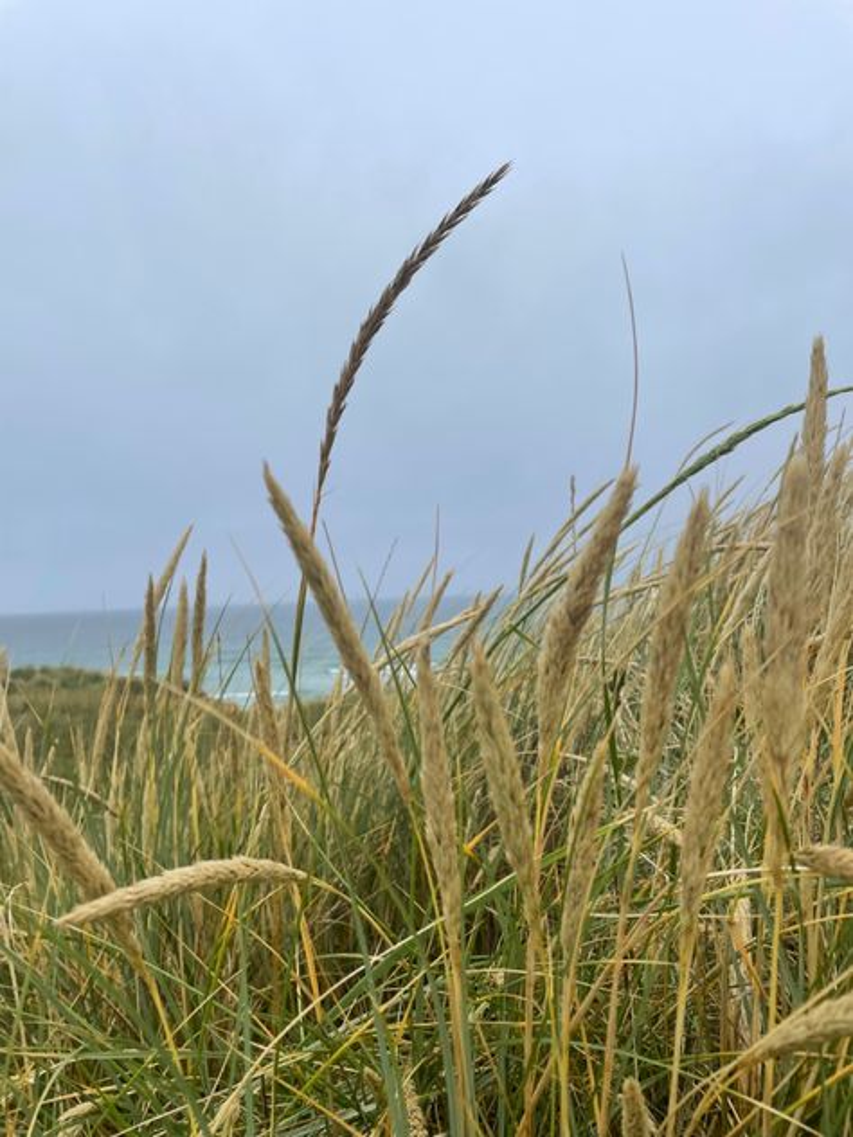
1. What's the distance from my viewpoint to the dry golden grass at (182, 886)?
95.5cm
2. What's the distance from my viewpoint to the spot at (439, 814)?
95.5cm
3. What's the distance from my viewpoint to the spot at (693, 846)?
96.2cm
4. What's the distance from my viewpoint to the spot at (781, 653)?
95.3cm
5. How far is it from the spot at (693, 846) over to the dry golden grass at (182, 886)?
29.6cm
